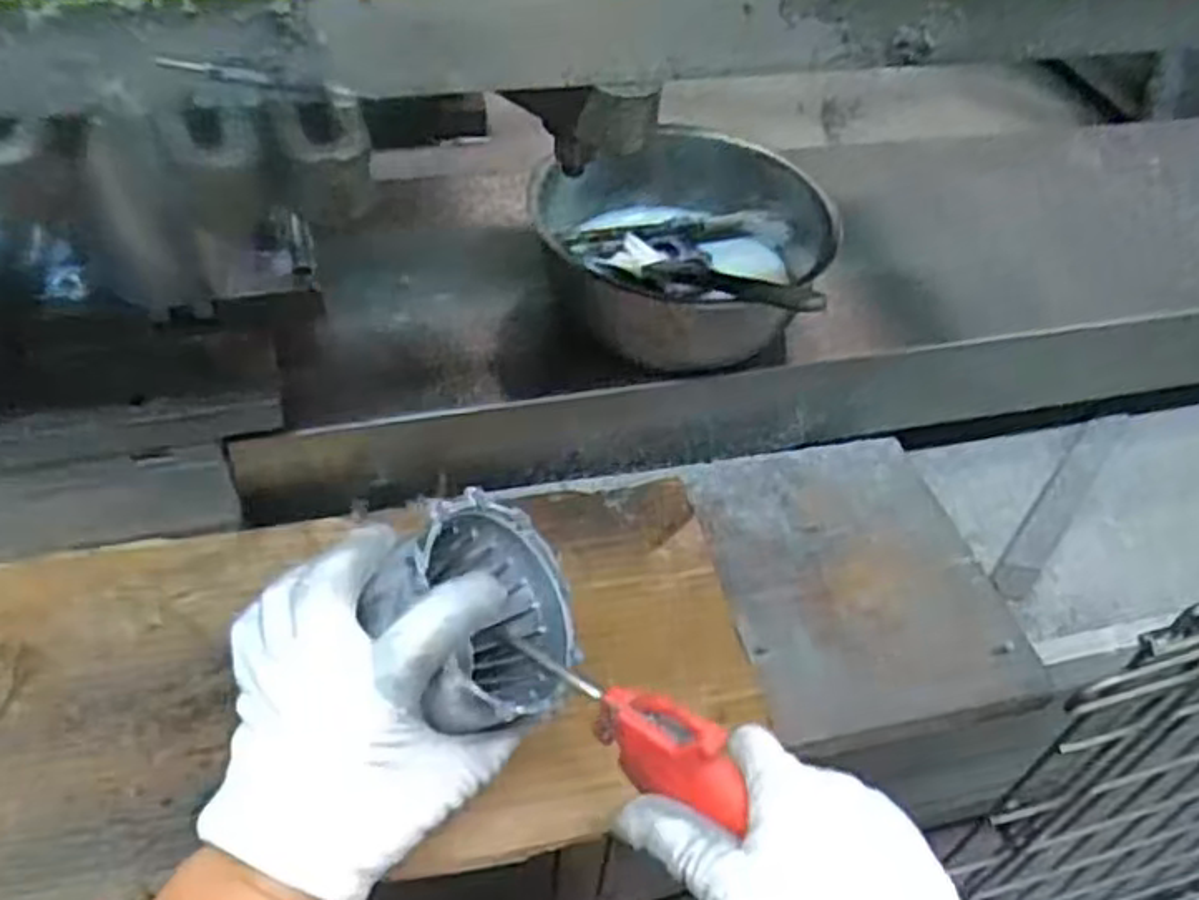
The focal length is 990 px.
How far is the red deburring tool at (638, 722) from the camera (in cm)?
39.9
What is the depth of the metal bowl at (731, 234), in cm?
62.7
